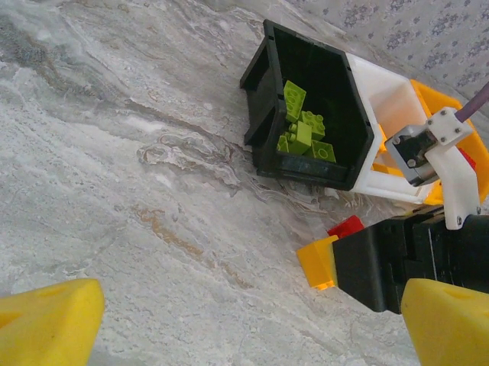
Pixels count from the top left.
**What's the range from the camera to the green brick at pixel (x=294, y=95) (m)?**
approximately 0.414 metres

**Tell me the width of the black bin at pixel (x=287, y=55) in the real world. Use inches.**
approximately 6.7 inches

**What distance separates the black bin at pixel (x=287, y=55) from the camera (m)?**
approximately 0.374 metres

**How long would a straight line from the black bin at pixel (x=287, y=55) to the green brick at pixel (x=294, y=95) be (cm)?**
approximately 5.8 centimetres

